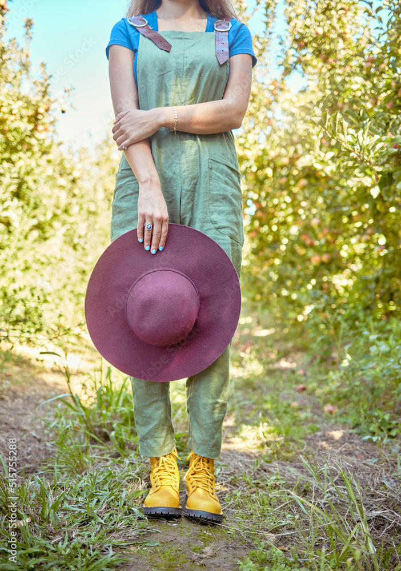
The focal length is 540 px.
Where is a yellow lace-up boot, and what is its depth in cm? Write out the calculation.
Location: (163, 487)
Edges: (160, 515), (167, 454)
Span in pixels = √((167 - 160)² + (515 - 454)²) = 61 px
True span ≈ 16.7 cm
Depth = focal length × true span / span in pixels = 540 × 16.7 / 61 = 147.8 cm
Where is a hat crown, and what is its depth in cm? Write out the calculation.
Location: (162, 306)
Edges: (151, 344), (173, 269)
Span in pixels = √((173 - 151)² + (344 - 269)²) = 78 px
True span ≈ 19.8 cm
Depth = focal length × true span / span in pixels = 540 × 19.8 / 78 = 137.1 cm
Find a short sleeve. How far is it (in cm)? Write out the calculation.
Location: (241, 40)
Edges: (232, 20), (252, 67)
Span in pixels = √((252 - 232)² + (67 - 20)²) = 51 px
True span ≈ 14.3 cm
Depth = focal length × true span / span in pixels = 540 × 14.3 / 51 = 151.4 cm
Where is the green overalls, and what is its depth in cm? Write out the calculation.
Location: (188, 205)
Edges: (185, 33), (197, 453)
Span in pixels = √((197 - 185)² + (453 - 33)²) = 420 px
True span ≈ 115.5 cm
Depth = focal length × true span / span in pixels = 540 × 115.5 / 420 = 148.5 cm
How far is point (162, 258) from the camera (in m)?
1.446
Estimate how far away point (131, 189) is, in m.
1.493
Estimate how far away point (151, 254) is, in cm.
144.6
